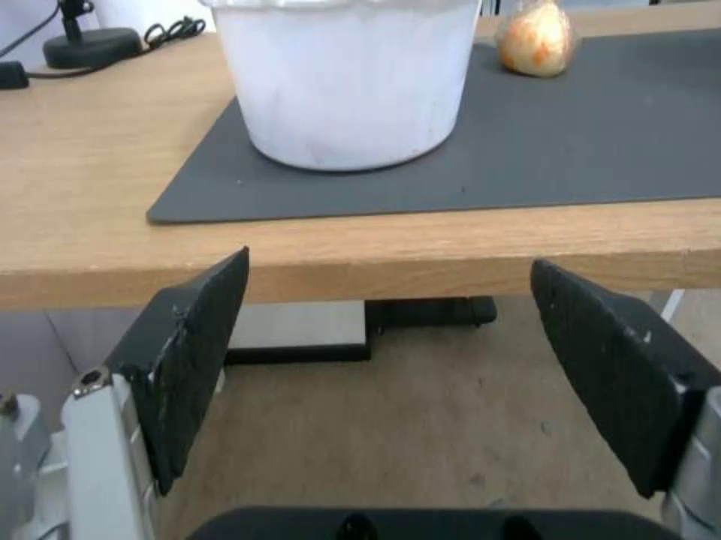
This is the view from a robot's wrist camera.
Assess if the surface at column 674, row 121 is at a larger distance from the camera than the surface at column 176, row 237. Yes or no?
Yes
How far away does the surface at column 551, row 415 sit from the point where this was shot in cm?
102.4
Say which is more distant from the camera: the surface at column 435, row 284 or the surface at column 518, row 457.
surface at column 518, row 457
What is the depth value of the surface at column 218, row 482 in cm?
95.4
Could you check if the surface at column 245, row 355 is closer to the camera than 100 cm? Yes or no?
No
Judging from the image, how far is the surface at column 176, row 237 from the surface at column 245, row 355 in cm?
101.5
